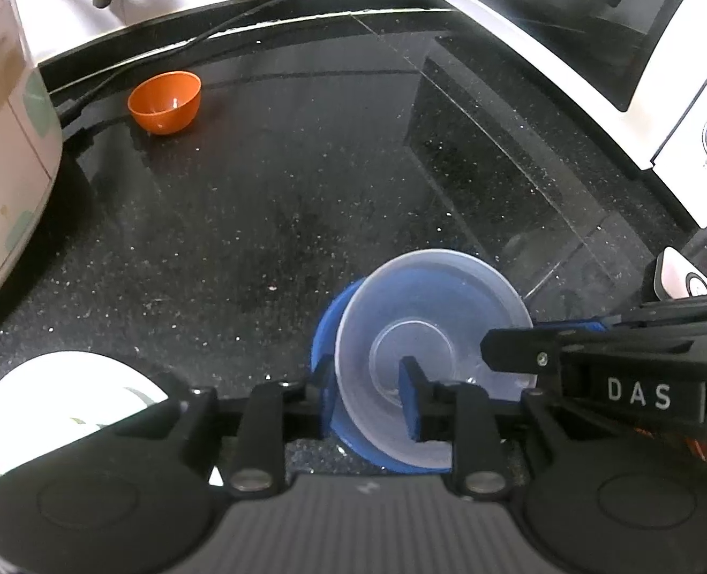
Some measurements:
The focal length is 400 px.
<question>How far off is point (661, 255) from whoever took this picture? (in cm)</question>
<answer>28.7cm</answer>
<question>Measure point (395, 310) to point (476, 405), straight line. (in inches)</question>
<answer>3.2in</answer>
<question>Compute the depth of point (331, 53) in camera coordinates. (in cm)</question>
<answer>38.6cm</answer>
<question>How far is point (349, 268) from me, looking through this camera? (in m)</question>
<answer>0.253m</answer>
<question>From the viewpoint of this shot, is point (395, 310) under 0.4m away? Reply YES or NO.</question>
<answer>YES</answer>
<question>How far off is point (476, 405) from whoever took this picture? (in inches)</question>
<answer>3.5in</answer>
